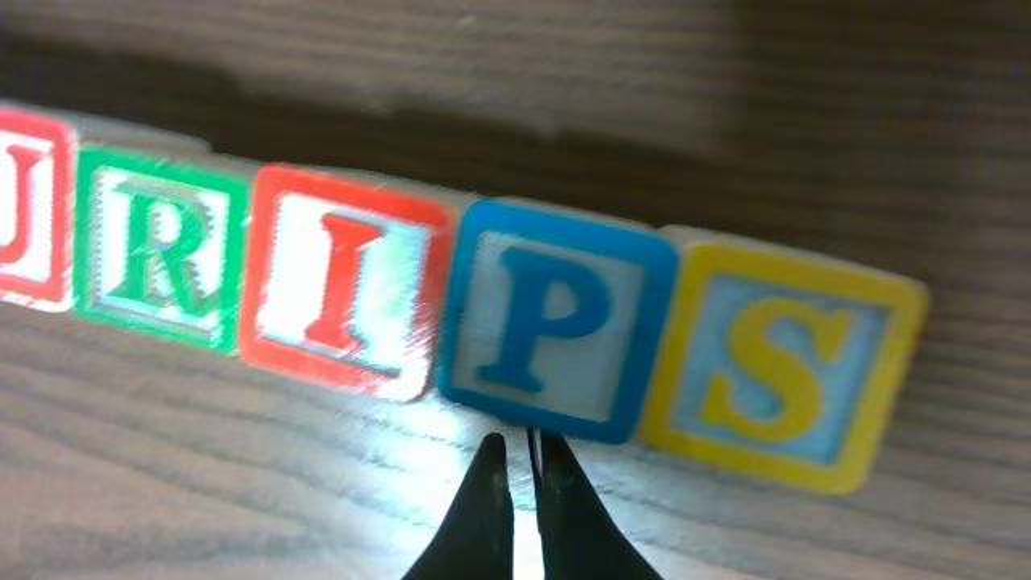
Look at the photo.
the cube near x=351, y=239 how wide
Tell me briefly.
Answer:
Roughly 1.2 in.
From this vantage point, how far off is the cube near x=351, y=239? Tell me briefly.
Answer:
About 2.9 in from the camera.
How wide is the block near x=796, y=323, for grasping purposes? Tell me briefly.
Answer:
Somewhere near 1.2 in.
